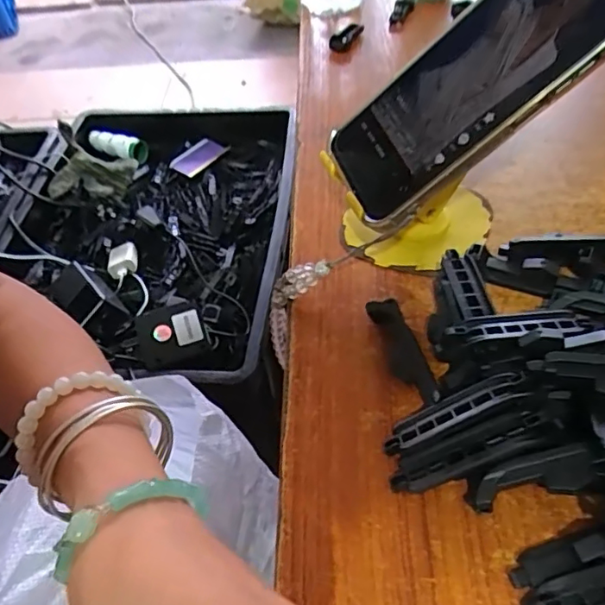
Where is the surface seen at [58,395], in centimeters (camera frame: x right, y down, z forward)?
(-10.5, 4.1, 24.2)

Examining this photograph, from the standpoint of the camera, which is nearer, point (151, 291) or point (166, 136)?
point (151, 291)

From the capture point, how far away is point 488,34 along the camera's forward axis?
0.291m

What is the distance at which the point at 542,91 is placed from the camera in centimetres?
25.5

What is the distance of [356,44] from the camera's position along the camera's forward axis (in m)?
0.528

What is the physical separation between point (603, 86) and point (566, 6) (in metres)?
0.219

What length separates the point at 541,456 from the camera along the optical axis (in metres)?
0.224

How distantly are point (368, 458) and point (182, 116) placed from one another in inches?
35.41

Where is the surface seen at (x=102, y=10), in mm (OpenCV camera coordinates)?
(-764, -1114, 2240)

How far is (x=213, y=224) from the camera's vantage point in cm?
91.2

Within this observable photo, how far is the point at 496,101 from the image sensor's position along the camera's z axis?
27.3 centimetres

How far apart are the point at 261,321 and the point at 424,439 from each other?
0.459 meters

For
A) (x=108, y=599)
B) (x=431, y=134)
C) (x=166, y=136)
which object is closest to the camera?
(x=108, y=599)

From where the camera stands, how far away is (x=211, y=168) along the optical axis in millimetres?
987

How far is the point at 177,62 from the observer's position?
1879 mm

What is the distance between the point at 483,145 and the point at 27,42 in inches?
92.02

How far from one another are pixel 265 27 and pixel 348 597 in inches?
84.50

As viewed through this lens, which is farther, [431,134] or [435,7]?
[435,7]

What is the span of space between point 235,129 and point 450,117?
2.635 feet

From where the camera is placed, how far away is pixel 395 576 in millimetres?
218

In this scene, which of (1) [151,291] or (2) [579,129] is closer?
(2) [579,129]

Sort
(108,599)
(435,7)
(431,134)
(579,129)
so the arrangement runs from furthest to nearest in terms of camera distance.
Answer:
(435,7)
(579,129)
(431,134)
(108,599)

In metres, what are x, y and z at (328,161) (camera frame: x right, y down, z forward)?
(0.016, -0.081, 0.325)
